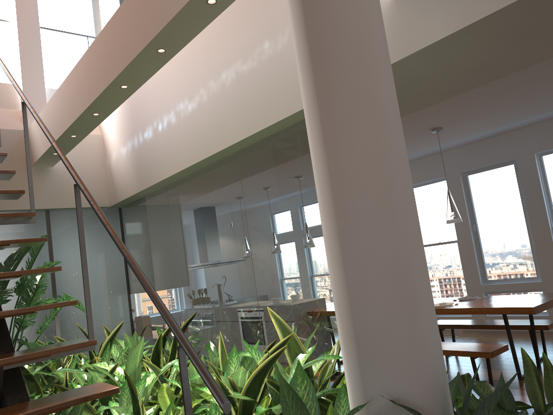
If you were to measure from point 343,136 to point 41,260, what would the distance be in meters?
4.27

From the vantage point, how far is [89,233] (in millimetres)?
5196

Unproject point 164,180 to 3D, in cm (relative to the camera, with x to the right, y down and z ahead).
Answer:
(-101, -25, 431)

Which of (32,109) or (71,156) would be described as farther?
(71,156)

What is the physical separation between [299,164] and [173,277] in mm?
2033

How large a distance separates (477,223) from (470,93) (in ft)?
11.9

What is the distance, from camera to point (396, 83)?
265 cm

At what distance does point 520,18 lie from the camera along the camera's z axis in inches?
81.0

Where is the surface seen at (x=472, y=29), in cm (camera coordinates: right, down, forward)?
(86, -78, 209)

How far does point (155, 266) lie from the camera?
4.81m

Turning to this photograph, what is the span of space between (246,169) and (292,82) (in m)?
0.86

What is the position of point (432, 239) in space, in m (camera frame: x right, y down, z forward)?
(2.51, 0.51, 7.70)

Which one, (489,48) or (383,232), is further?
(489,48)

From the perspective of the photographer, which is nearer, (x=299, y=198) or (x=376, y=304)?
(x=376, y=304)

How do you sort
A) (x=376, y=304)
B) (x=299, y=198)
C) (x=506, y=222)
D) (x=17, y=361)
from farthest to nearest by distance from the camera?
(x=506, y=222) > (x=299, y=198) > (x=17, y=361) > (x=376, y=304)

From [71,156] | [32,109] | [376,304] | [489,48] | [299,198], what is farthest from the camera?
[71,156]

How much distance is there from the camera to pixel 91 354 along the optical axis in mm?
3427

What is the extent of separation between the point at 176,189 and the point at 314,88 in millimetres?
2989

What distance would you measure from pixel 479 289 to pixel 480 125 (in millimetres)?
2909

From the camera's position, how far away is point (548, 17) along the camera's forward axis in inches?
81.9

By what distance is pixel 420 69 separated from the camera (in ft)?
8.18

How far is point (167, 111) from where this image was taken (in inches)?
164

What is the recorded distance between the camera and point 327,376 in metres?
2.52
